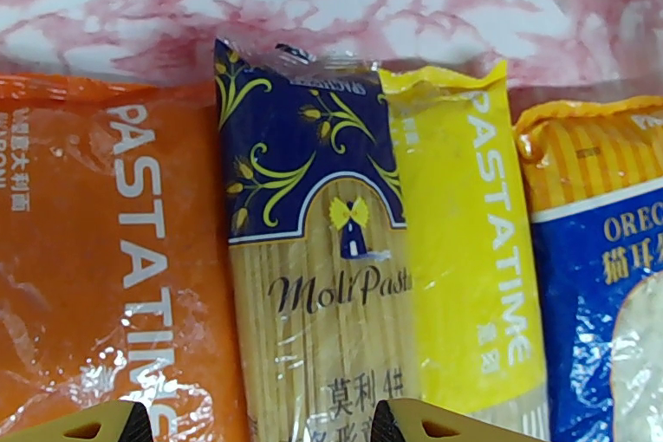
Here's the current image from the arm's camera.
If this photo were rotated a quarter turn clockwise, which part would the orange bag at pixel (6, 229) end up in, bottom or top? -> top
If the image were rotated by four quarter turns, would the blue bag at pixel (630, 281) sit on the right or left? -> right
